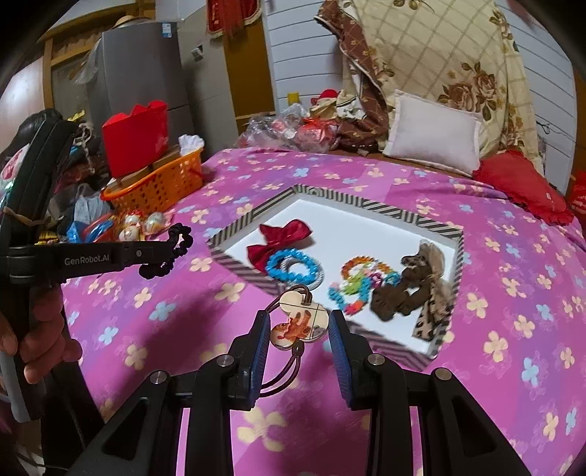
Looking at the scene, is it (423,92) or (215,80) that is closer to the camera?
(423,92)

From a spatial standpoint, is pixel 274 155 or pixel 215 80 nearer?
pixel 274 155

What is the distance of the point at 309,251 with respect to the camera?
333 millimetres

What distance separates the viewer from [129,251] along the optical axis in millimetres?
134

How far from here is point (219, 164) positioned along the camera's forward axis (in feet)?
2.36

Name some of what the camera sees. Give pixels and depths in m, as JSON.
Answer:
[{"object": "tray", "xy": [454, 234], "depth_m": 0.287}]

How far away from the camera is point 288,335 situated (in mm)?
124

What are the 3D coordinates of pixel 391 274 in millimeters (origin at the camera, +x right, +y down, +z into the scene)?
(114, 16, 250)

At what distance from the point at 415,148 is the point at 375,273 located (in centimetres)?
73.7

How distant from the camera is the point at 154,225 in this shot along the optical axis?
419mm

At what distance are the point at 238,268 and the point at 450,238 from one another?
323 mm

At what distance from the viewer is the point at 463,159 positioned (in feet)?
2.03

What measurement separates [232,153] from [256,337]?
0.89 metres

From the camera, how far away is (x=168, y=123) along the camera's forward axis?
3.363 ft

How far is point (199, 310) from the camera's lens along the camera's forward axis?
27.3 cm

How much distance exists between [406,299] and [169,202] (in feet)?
2.00

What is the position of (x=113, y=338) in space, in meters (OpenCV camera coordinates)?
(-0.269, 0.115, 0.240)

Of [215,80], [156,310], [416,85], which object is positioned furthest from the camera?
[215,80]
